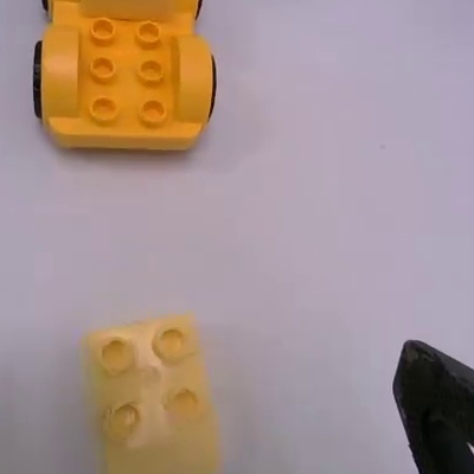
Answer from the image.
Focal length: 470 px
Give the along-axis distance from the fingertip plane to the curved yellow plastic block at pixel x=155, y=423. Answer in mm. 16
